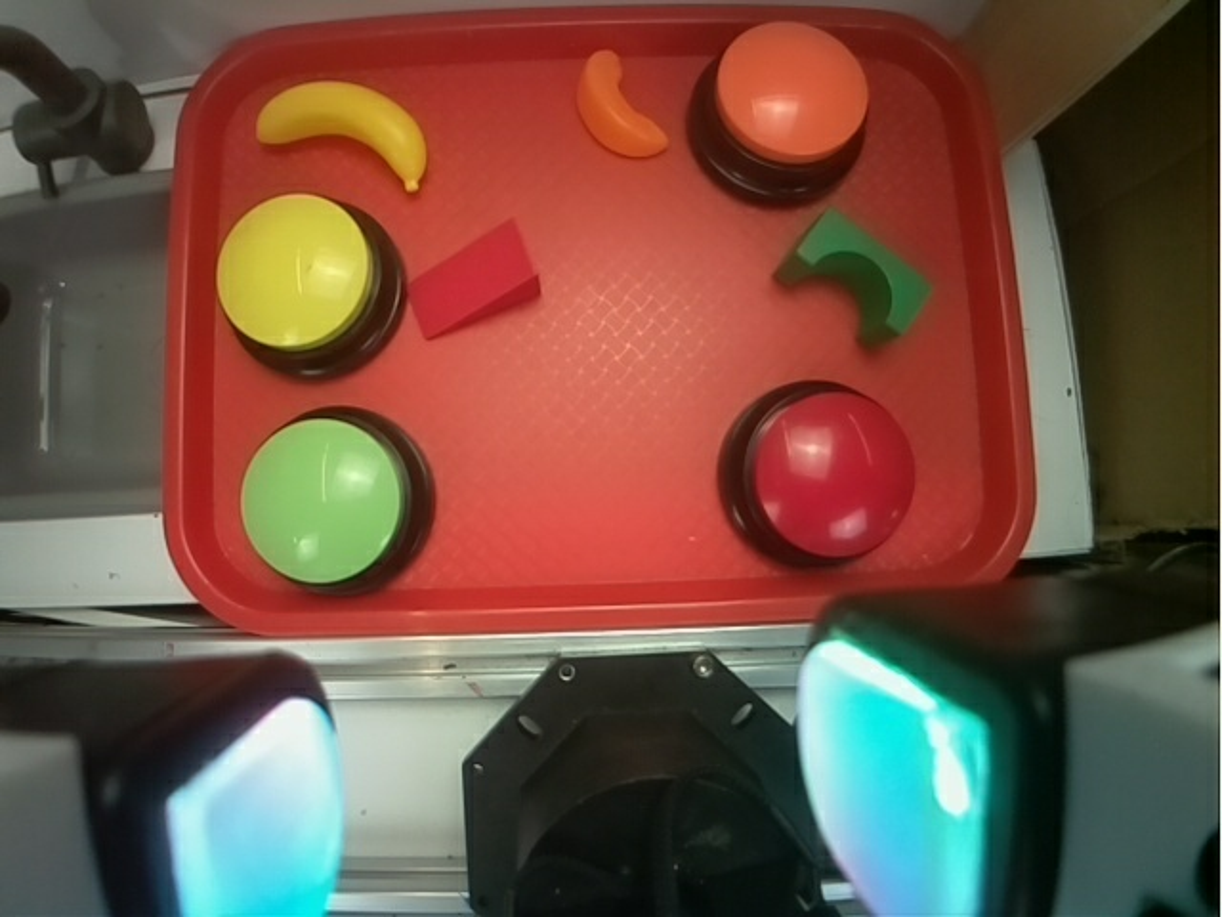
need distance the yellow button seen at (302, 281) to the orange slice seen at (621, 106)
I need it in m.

around 0.175 m

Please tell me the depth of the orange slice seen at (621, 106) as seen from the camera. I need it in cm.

around 30.5 cm

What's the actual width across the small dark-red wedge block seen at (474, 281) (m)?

around 0.034 m

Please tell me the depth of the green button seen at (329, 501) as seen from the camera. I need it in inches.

around 10.5 in

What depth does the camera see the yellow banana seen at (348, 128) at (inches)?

around 11.9 in

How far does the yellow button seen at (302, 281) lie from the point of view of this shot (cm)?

around 27.3 cm

